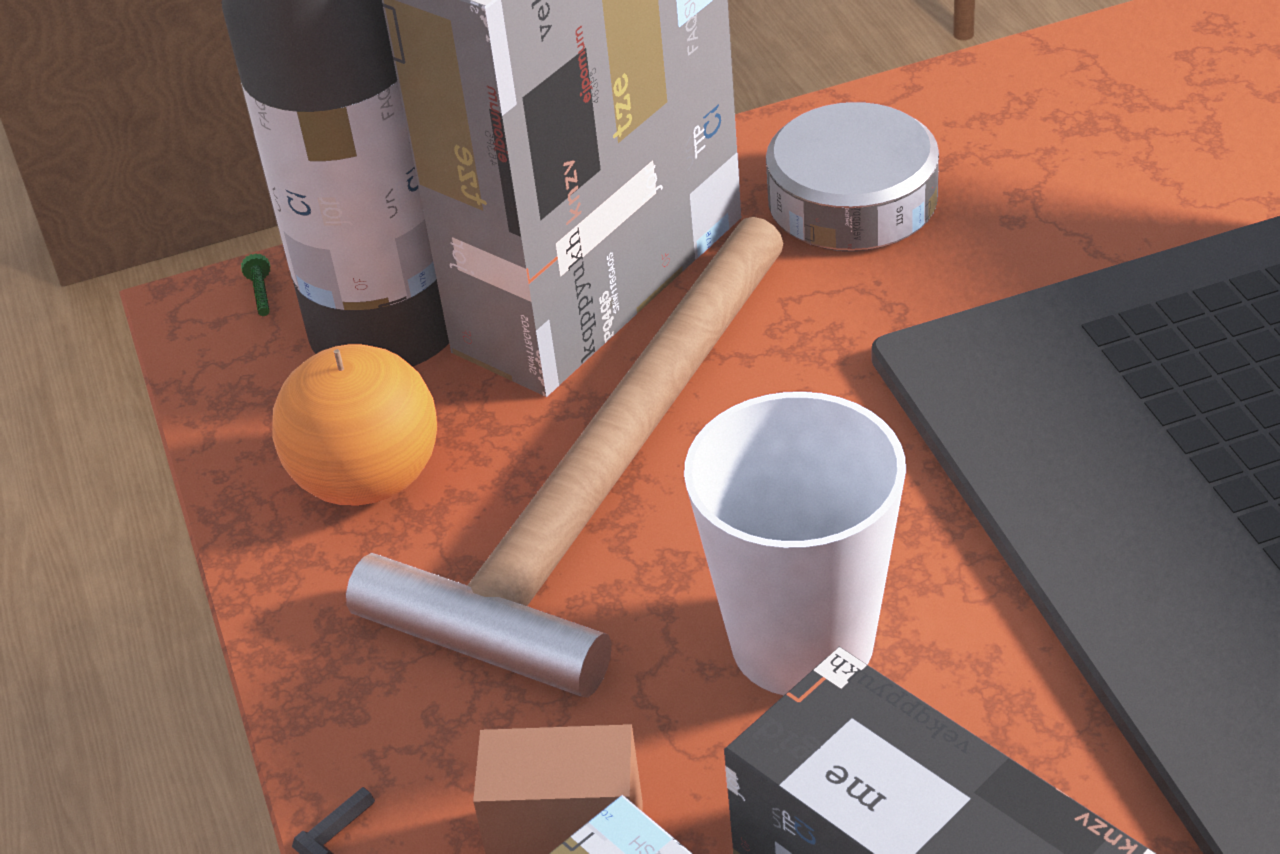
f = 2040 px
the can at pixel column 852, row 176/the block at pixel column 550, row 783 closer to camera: The block.
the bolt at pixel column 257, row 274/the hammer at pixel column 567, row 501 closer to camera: The hammer.
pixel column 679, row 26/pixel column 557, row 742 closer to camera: Pixel column 557, row 742.
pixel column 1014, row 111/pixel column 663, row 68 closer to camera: Pixel column 663, row 68.
